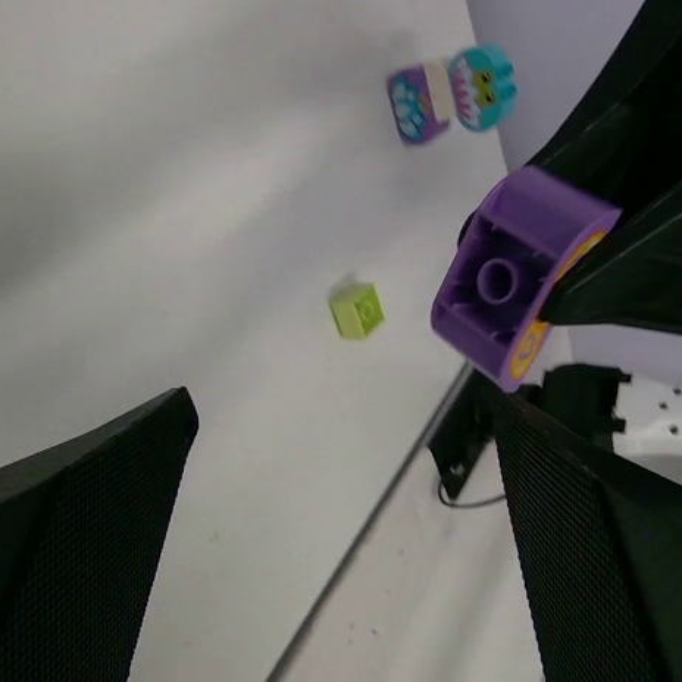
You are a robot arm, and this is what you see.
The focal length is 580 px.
> Suppose a gust pushed the purple lego at pixel x=513, y=278 leftward in the camera's view. Would that bring it nearer to the green lego at pixel x=359, y=309 side to side?
Yes.
> Suppose a camera move to centre the purple lego at pixel x=513, y=278 is too small. Which side of centre will the purple lego at pixel x=513, y=278 still be on, right or left?
Right.
